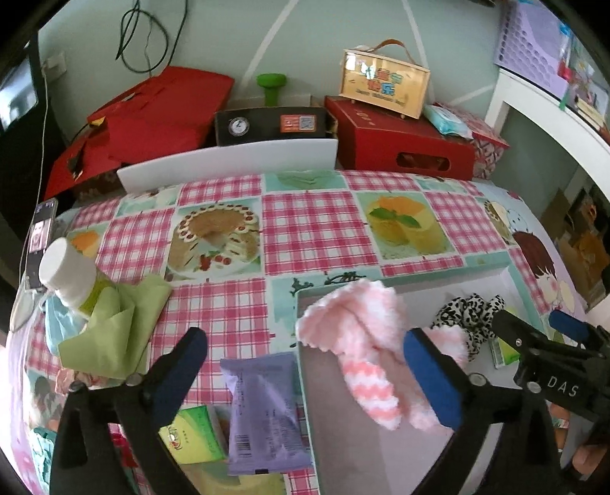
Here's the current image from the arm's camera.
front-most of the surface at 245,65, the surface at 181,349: The surface at 181,349.
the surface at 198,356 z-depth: 8.8cm.
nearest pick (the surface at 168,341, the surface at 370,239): The surface at 168,341.
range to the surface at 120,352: 15.4cm.
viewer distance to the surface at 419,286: 22.4cm.
